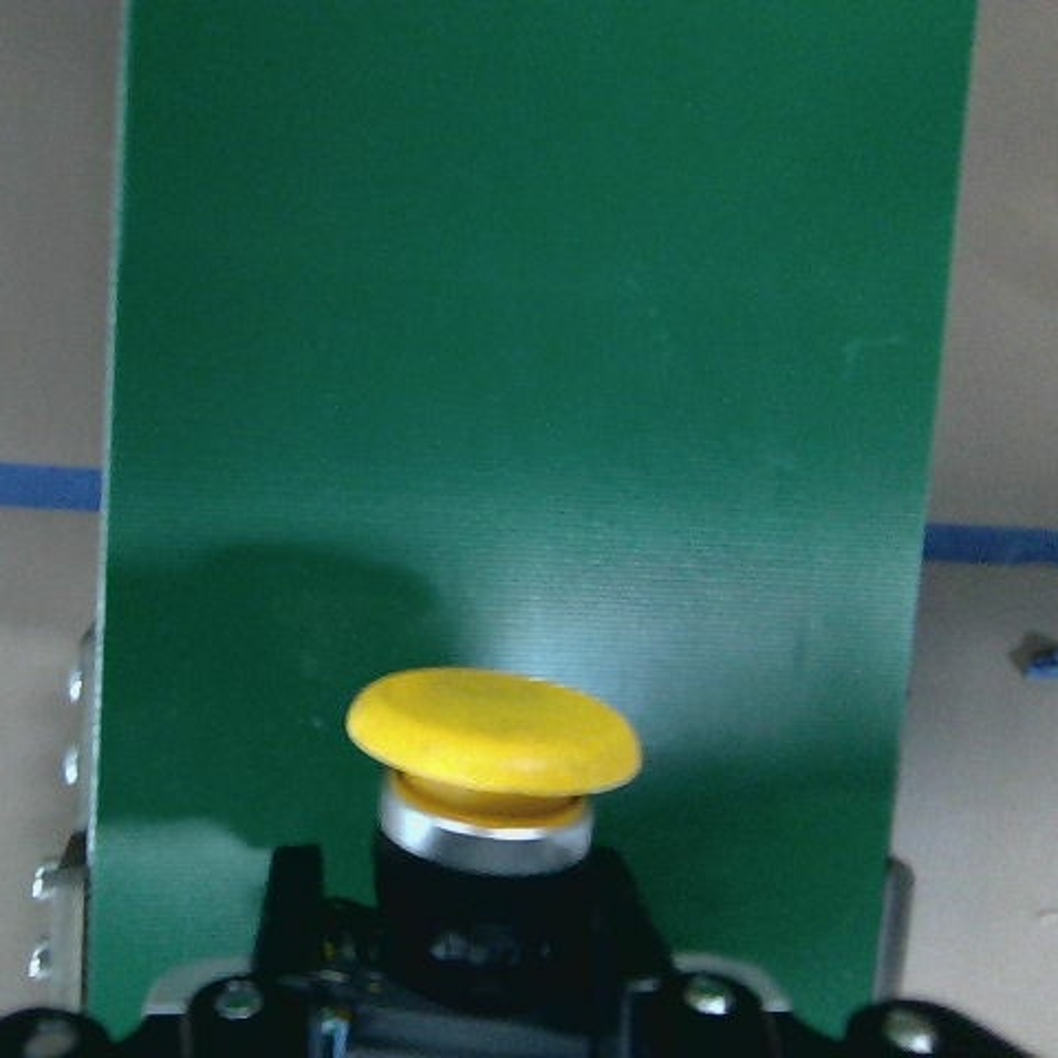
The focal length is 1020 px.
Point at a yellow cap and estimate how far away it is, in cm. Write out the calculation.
Location: (494, 748)
Edges: (350, 734), (640, 756)
Apparent size = √((640 - 350)² + (756 - 734)²) = 291 px
Actual size ≈ 4.1 cm
Distance from the camera = focal length × actual size / apparent size = 1020 × 4.1 / 291 = 14.4 cm
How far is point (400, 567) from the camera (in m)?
0.180
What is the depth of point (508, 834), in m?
0.132
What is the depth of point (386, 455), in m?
0.178
